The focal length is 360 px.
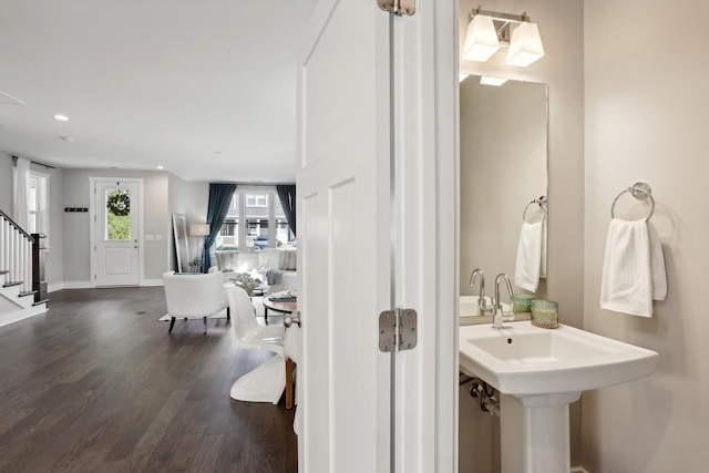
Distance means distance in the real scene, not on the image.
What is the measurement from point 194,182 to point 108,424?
7.78 meters

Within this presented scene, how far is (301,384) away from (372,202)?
0.95 meters

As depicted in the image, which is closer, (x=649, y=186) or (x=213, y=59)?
(x=649, y=186)

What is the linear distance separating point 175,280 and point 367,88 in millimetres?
4127

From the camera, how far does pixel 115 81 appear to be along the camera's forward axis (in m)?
3.10

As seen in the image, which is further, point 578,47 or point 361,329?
point 578,47

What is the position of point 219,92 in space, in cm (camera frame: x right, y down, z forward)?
(-124, -133, 335)

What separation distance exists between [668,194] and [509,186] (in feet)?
1.87

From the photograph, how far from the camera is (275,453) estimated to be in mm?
2002

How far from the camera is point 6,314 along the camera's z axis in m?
4.77

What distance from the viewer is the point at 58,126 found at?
4.40 m

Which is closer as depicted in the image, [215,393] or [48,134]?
[215,393]

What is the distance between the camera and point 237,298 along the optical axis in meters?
2.87

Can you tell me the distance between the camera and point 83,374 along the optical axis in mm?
3070

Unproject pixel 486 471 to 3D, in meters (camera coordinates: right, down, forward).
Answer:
(0.60, 1.07, 1.65)

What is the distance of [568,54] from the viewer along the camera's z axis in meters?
1.70

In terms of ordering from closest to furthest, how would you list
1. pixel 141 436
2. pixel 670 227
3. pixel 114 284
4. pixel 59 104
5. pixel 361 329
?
pixel 361 329 → pixel 670 227 → pixel 141 436 → pixel 59 104 → pixel 114 284

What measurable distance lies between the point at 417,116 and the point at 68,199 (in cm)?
886

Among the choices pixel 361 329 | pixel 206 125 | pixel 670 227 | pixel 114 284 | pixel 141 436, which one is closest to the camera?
pixel 361 329

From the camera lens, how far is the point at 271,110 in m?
3.84

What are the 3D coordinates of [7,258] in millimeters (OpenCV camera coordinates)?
(-4670, 298, 4871)

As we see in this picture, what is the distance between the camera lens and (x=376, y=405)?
2.51 feet

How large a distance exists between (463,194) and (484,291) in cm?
45
